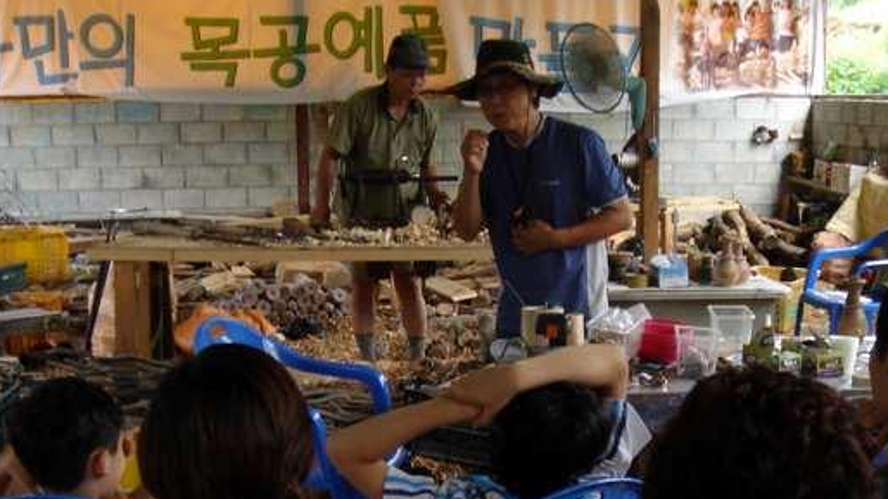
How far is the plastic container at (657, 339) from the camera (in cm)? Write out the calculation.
Endpoints: (657, 318), (657, 365)
Real span: about 12.9 cm
Span in the image = 365 - 318 = 47 px
Focal length: about 1200 px
Distance = focal length * real span / span in the image = 1200 * 12.9 / 47 = 329.4 cm
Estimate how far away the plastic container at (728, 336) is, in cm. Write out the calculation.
Endpoints: (736, 304), (736, 362)
Real span: about 17.1 cm
Span in the image = 362 - 304 = 58 px
Distance = focal length * real span / span in the image = 1200 * 17.1 / 58 = 353.8 cm
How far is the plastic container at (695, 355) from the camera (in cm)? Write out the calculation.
Endpoints: (697, 326), (697, 379)
Real span: about 14.7 cm
Span in the image = 379 - 326 = 53 px
Distance = focal length * real span / span in the image = 1200 * 14.7 / 53 = 332.8 cm
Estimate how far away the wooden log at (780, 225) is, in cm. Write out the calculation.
Endpoints: (762, 220), (800, 234)
Real span: about 35.8 cm
Span in the image = sqrt((800 - 762)^2 + (234 - 220)^2) = 40 px
Distance = focal length * real span / span in the image = 1200 * 35.8 / 40 = 1074.0 cm
